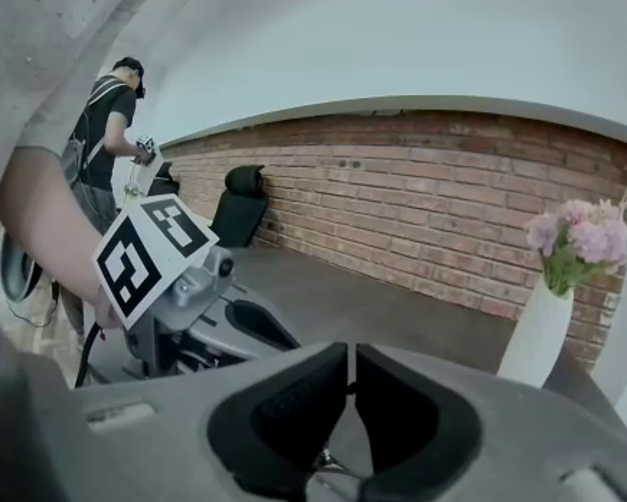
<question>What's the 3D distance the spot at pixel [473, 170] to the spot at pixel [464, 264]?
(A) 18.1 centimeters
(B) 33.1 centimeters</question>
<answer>B</answer>
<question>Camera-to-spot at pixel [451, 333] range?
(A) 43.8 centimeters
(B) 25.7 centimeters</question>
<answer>A</answer>
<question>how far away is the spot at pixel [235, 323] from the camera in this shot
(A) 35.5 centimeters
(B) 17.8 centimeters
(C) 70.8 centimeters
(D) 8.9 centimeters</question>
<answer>B</answer>
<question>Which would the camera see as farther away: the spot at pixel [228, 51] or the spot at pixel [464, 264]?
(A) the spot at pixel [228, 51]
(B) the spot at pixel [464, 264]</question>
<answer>A</answer>
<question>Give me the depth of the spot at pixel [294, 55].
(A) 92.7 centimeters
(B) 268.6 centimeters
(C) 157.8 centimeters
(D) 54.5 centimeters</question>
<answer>A</answer>
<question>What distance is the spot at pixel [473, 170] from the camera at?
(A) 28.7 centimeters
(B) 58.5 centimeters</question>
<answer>B</answer>
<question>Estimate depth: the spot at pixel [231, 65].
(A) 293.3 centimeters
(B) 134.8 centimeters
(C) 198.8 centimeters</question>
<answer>B</answer>
